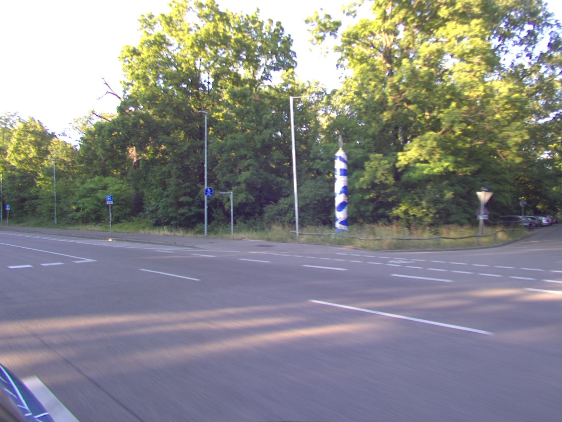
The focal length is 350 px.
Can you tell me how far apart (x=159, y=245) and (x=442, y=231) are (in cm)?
1693

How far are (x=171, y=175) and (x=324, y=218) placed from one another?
13647 mm

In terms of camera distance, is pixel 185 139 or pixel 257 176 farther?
pixel 185 139

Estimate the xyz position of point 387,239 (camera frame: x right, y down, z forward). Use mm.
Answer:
(4866, 1247, 15816)

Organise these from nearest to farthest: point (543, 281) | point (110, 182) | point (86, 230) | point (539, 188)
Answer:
point (543, 281), point (86, 230), point (110, 182), point (539, 188)

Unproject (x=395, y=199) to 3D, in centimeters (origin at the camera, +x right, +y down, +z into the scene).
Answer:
(682, -65, 2066)

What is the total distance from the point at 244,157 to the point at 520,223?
20783 mm

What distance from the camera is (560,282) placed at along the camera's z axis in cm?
786

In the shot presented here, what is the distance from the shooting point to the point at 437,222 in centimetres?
2031

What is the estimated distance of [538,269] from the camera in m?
9.81

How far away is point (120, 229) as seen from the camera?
33.4m

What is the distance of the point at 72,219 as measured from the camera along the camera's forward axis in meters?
44.7

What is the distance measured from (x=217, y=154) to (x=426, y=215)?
678 inches

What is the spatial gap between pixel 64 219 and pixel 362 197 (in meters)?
43.5

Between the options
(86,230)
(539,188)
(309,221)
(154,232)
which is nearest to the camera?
(309,221)

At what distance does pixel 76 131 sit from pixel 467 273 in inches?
3025

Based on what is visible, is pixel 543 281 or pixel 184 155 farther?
pixel 184 155

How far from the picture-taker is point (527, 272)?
9.48m

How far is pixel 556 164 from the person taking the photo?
42896 mm

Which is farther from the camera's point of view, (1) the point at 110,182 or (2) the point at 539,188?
(2) the point at 539,188

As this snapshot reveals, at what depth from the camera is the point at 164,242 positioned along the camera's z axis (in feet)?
75.2

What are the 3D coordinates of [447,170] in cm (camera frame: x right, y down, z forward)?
(963, -228, 2001)

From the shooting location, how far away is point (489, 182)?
23.5m
